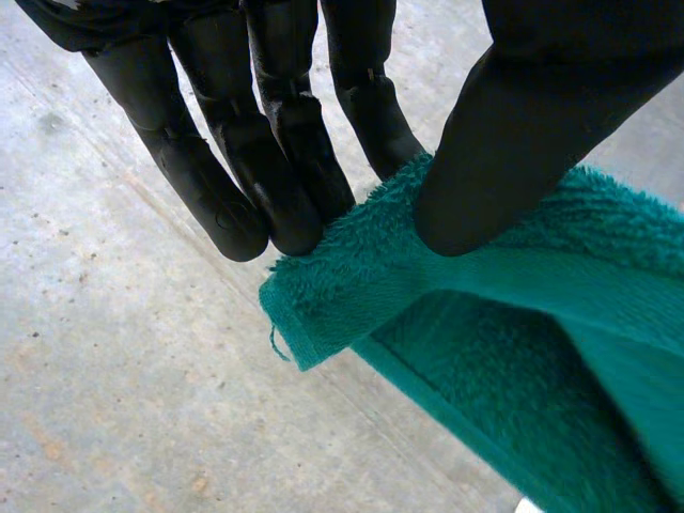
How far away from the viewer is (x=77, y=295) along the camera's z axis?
668 millimetres

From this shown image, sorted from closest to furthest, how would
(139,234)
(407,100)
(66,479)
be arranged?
1. (66,479)
2. (139,234)
3. (407,100)

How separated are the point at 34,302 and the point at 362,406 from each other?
54.7 cm

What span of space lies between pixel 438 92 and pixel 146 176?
2.242 feet

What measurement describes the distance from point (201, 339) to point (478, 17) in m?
1.103

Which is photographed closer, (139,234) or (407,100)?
(139,234)

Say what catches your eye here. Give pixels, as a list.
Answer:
- towel (513,363)

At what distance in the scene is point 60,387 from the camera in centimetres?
61.5

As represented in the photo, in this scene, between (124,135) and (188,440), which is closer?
(188,440)

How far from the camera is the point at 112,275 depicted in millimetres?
690

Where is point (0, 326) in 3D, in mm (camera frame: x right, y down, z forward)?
(-518, 101, 629)

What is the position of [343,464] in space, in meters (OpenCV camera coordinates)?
(0.001, 0.322, 0.658)

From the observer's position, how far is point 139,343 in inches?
25.97

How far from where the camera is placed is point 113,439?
0.605 metres

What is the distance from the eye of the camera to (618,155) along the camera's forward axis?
105.6 centimetres

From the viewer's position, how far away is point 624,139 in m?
1.080

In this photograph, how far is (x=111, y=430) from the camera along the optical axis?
0.609m

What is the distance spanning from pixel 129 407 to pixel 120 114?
543 mm
